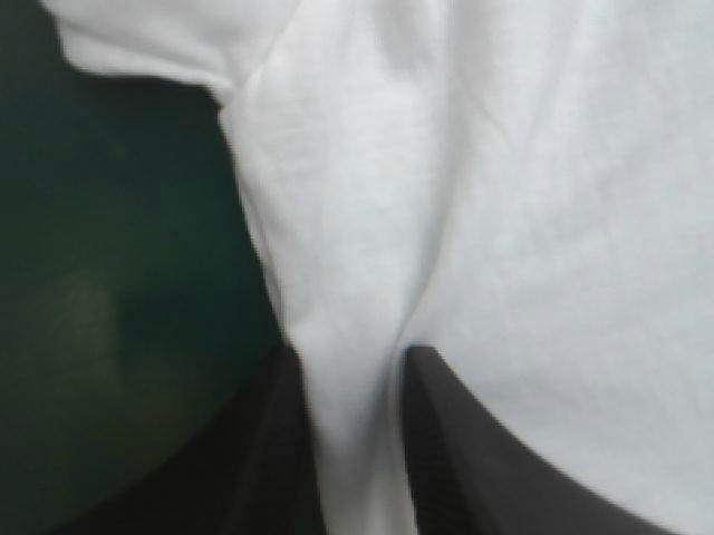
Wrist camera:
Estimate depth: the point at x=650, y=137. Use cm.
I'd say 13.4 centimetres.
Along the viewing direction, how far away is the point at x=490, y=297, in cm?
Close to 13.1 centimetres.
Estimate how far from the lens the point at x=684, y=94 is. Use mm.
133 millimetres, roughly.
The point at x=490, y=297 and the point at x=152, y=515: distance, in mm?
About 90 millimetres apart.
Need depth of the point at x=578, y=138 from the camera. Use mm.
About 133 millimetres from the camera.
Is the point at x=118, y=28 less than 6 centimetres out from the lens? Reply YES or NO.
NO
